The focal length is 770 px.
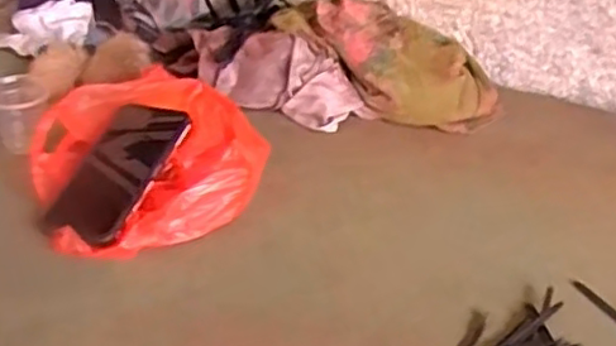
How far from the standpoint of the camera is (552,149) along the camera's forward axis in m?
0.872

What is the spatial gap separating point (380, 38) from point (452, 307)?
37.8 centimetres

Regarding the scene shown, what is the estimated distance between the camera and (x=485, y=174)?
2.679 ft

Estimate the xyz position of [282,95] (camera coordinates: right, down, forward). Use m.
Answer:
(-0.029, -0.088, 0.871)

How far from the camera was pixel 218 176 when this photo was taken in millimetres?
683

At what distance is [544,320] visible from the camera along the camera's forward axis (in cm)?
63.2

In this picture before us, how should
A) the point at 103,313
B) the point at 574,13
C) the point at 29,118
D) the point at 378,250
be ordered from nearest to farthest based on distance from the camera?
the point at 103,313 < the point at 378,250 < the point at 29,118 < the point at 574,13

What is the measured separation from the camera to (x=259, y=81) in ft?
2.827

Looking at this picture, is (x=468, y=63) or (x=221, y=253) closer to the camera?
(x=221, y=253)

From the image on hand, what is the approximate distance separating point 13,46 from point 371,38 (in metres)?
0.439

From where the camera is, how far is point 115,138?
77.1 centimetres

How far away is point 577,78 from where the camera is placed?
38.39 inches

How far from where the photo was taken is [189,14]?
40.75 inches

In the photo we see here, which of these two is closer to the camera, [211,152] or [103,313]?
[103,313]

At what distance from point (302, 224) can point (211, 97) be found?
0.167 metres

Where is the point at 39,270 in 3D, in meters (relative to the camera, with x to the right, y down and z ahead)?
(-0.225, 0.082, 0.650)

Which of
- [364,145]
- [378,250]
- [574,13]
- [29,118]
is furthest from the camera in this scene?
[574,13]

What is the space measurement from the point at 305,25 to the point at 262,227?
325 millimetres

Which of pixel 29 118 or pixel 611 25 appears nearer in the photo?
pixel 29 118

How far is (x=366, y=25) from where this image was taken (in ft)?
3.013

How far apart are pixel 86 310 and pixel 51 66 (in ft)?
1.189

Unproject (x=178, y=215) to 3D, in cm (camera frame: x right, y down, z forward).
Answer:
(-11.3, 3.7, 67.7)

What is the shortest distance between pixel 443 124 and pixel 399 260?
0.240m
